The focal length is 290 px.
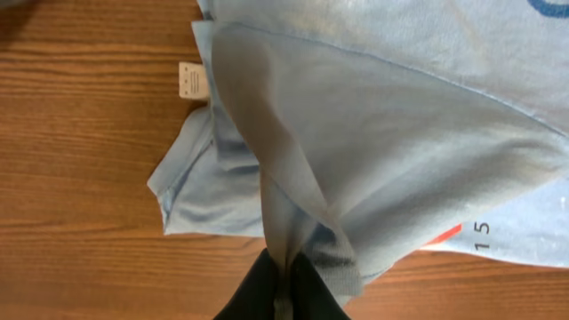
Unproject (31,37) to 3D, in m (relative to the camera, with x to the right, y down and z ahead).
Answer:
(-0.186, -0.090, 0.209)

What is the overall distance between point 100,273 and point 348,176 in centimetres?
28.3

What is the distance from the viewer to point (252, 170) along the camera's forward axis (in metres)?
0.237

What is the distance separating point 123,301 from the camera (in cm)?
32.3

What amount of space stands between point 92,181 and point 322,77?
22.1 centimetres

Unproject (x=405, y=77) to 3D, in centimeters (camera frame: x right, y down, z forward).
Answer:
(8.6, -5.9, 20.6)

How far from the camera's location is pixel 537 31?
0.190 metres

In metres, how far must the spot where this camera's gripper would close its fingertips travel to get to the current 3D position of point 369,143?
0.146

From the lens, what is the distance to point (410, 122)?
0.212m

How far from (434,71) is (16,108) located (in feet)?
1.070

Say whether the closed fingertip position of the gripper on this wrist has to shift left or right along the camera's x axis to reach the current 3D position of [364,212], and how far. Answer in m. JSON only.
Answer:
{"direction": "right", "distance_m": 0.064}

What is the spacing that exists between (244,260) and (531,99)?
27.4 cm

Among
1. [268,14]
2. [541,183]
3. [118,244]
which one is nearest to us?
[268,14]

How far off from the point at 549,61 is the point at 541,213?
0.431 ft

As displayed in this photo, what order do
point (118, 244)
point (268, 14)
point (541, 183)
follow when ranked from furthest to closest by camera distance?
point (118, 244) → point (541, 183) → point (268, 14)

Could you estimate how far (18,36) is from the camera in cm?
20.9

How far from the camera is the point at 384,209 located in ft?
0.758

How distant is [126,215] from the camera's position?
272 mm

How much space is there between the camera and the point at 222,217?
25.5 cm

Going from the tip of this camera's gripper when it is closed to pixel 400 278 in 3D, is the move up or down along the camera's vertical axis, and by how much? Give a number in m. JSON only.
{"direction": "down", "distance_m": 0.085}

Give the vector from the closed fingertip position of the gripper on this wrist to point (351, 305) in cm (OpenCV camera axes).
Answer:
(7.2, 12.2, 21.3)

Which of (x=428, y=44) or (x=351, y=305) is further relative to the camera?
(x=351, y=305)

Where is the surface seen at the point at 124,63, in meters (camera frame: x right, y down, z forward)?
(-0.121, -0.072, 0.214)

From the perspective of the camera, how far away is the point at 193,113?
0.221 m

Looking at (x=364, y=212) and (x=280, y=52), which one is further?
(x=364, y=212)

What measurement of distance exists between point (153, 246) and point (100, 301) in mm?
115

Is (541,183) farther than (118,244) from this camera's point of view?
No
